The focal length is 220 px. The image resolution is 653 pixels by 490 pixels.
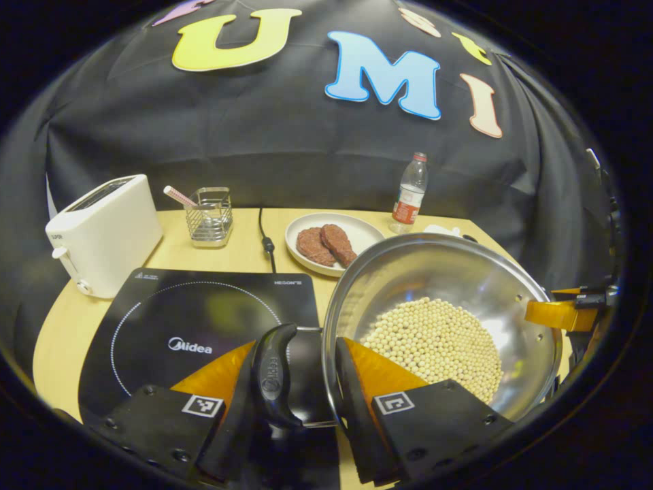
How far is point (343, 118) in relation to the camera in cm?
46.0

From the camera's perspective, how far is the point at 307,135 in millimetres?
476

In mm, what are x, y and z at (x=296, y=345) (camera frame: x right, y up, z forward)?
(-28, -117, 200)

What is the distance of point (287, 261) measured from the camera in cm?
40.2

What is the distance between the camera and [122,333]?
145 millimetres

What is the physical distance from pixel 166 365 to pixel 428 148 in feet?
2.556

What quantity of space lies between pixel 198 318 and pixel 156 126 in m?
0.536

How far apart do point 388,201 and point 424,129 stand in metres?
0.284

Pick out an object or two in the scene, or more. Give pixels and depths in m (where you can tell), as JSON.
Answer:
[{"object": "black induction cooktop", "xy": [186, 319], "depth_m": 0.195}, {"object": "wire holder", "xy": [210, 218]}, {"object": "white toaster", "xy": [103, 232]}, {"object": "steel pot", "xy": [437, 271], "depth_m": 0.245}]

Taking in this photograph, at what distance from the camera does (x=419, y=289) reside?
24.5cm

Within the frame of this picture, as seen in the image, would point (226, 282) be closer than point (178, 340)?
No

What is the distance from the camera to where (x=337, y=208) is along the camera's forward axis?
626 millimetres

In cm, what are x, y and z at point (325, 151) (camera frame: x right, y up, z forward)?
(0.5, 27.1, 51.0)

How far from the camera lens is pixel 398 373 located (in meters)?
0.090

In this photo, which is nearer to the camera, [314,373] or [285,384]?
[285,384]

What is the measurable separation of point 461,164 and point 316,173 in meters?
0.504

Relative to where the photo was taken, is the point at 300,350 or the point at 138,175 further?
the point at 138,175

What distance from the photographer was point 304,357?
0.626 ft
